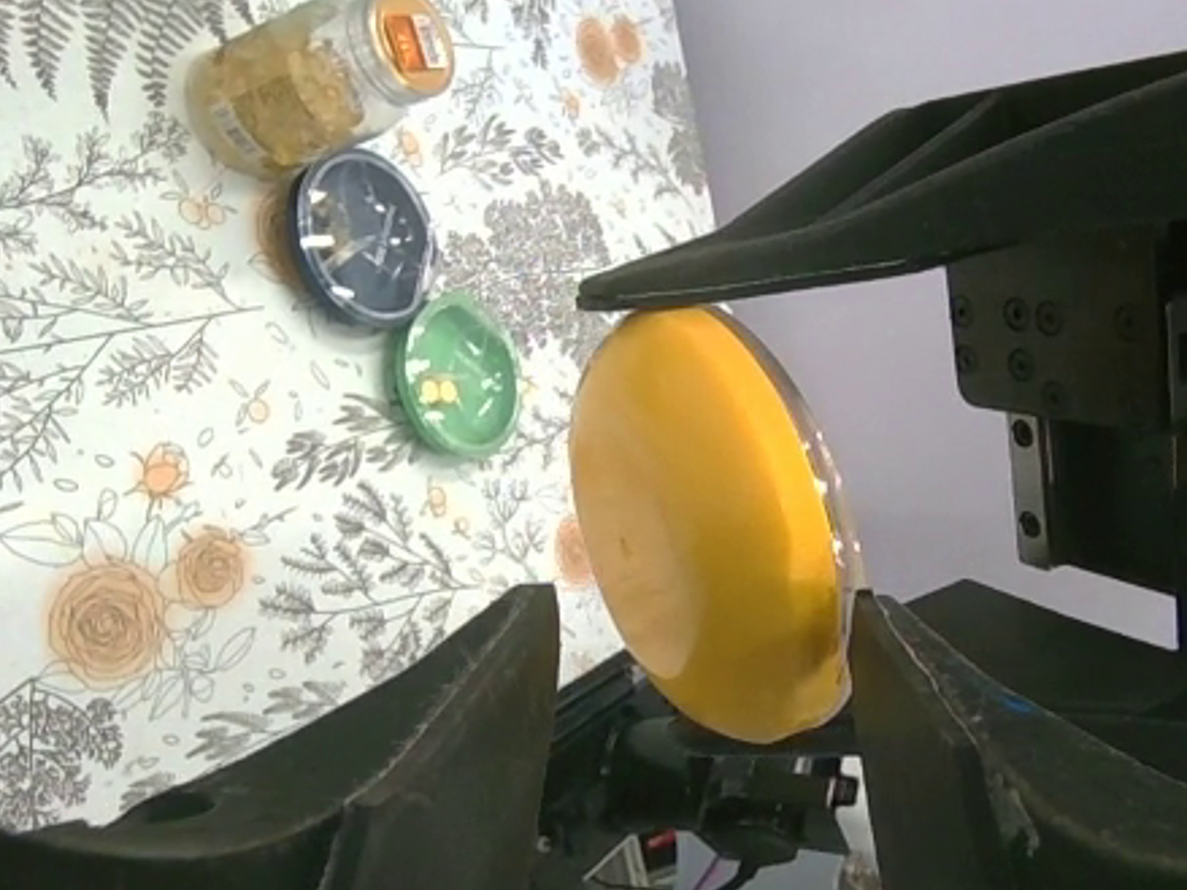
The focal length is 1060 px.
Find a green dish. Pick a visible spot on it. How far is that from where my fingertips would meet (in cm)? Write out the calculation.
Where the fingertips would meet: at (701, 617), depth: about 14.9 cm
Green dish: at (458, 385), depth: about 48.9 cm
Ahead = object depth - fingertip depth = 48.9 - 14.9 = 34.0 cm
Right of the fingertips: about -11.5 cm
Down from the fingertips: about -6.5 cm
Distance = sqrt(ahead^2 + right^2 + down^2) = sqrt(34.0^2 + (-11.5)^2 + (-6.5)^2) = 36.5 cm
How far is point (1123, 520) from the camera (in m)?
0.21
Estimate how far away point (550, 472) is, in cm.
56.0
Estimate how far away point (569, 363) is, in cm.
58.5
